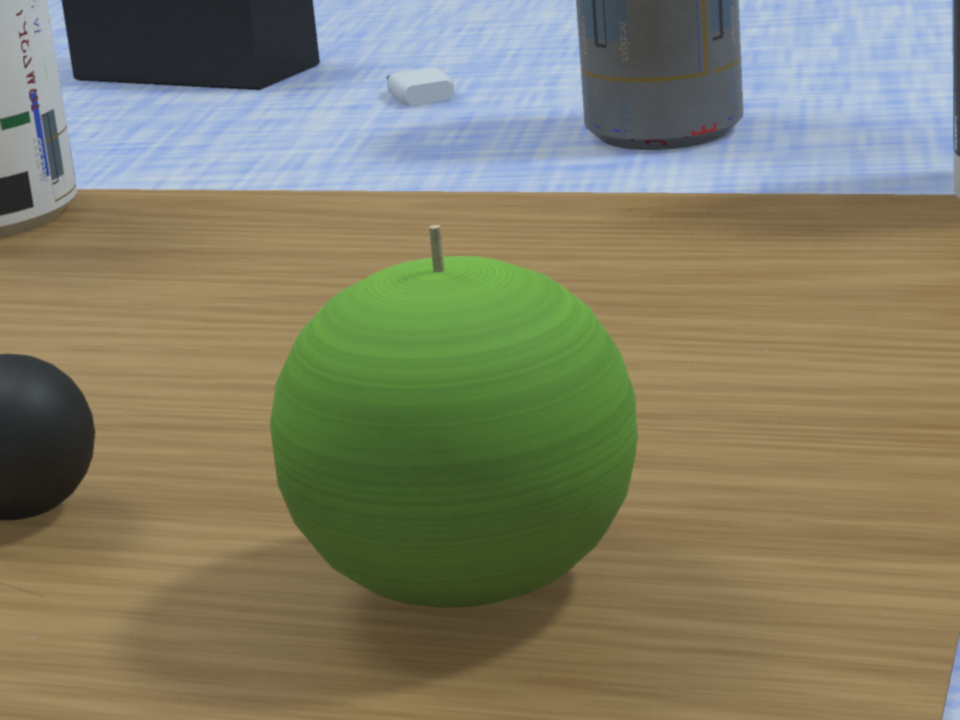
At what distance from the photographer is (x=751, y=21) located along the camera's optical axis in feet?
3.42

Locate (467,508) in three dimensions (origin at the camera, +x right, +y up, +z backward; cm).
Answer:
(-0.3, -3.1, -44.2)

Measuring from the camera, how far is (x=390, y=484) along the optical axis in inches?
17.40

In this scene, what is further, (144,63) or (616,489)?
(144,63)

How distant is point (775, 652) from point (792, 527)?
0.200ft

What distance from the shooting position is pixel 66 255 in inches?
30.10

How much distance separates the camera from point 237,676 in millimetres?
460

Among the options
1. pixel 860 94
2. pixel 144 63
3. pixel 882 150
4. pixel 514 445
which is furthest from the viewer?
pixel 144 63

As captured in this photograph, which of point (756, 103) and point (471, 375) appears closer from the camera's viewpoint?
point (471, 375)

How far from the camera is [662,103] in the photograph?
824 mm

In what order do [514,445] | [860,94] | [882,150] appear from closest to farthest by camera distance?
1. [514,445]
2. [882,150]
3. [860,94]

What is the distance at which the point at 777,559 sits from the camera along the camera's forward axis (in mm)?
491

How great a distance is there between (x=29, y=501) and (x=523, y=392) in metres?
0.15

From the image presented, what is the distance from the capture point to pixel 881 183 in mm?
770

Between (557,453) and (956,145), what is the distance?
0.34m

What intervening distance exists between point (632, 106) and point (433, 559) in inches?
16.16

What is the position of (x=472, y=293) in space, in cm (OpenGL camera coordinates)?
(-0.2, 1.4, -45.6)

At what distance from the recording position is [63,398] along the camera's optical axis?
53.4 cm

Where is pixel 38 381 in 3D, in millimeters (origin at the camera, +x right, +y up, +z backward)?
(-111, -5, -533)

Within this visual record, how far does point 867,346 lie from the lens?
61.3 cm

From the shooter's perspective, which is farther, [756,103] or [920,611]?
[756,103]

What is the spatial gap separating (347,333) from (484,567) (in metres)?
0.06

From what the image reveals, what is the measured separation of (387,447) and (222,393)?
18.9cm
